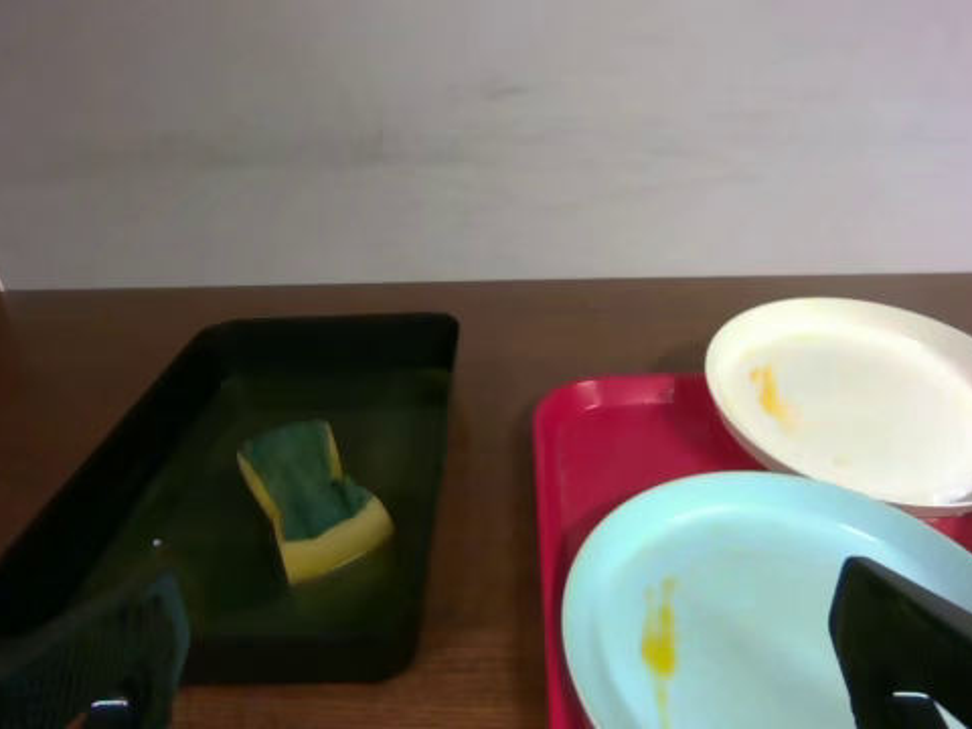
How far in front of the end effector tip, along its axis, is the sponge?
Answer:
18.3 cm.
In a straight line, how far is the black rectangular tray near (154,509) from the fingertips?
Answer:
33.7 cm.
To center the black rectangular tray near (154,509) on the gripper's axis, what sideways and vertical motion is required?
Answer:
19.9 cm left and 15.9 cm down.
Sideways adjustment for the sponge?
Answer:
8.8 cm left.
